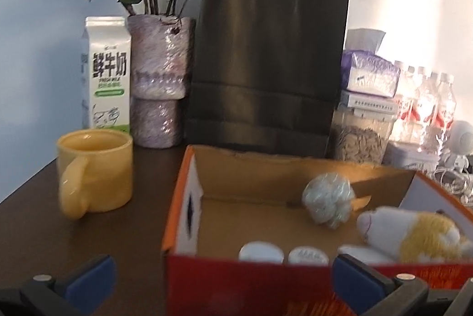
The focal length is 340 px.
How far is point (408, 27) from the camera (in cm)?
61.3
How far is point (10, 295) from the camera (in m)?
0.08
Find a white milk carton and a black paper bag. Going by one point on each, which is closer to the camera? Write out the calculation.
White milk carton: at (106, 38), depth ≈ 49.3 cm
Black paper bag: at (268, 51), depth ≈ 55.4 cm
Comparison: 49.3 < 55.4
Closer to the camera: white milk carton
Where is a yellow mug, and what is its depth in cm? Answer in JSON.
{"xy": [93, 158], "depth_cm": 35.6}
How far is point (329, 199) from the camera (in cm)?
38.6
